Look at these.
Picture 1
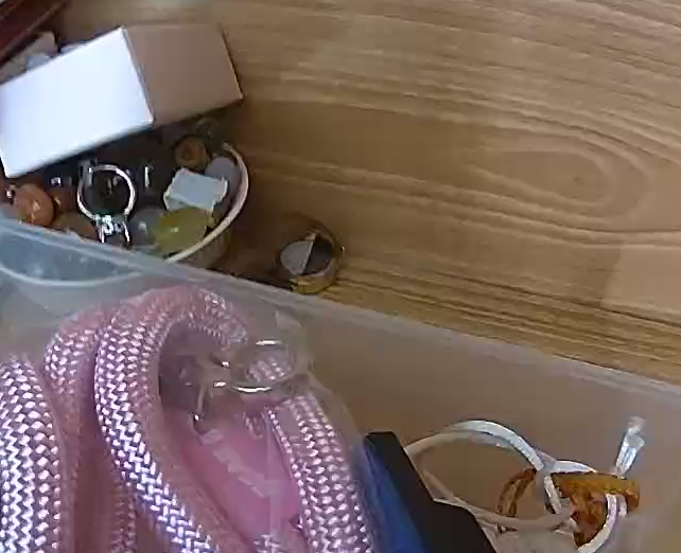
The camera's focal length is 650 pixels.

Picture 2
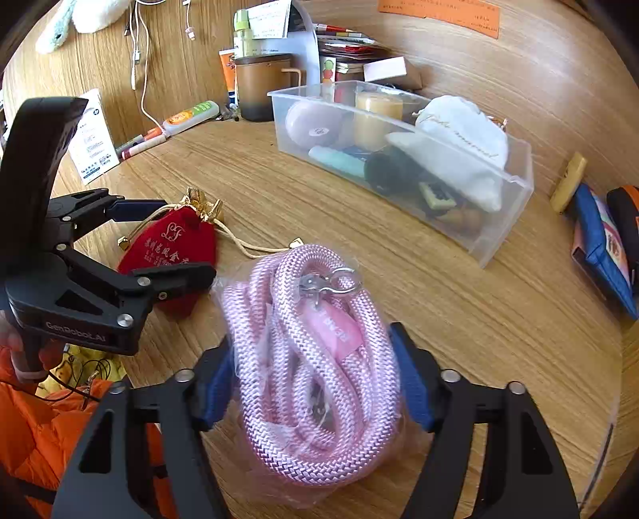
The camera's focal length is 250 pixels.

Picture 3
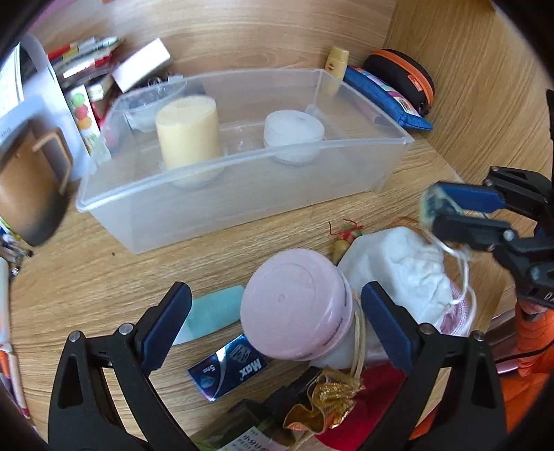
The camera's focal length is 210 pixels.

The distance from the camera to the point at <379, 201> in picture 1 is 11.2 inches.
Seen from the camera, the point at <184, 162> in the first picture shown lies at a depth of 9.5 inches.
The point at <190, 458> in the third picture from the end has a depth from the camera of 4.3 inches.
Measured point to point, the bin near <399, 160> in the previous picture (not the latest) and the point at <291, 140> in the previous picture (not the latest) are 5.1 inches apart.
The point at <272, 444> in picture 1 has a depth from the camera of 4.5 inches.
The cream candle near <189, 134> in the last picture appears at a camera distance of 5.7 inches.
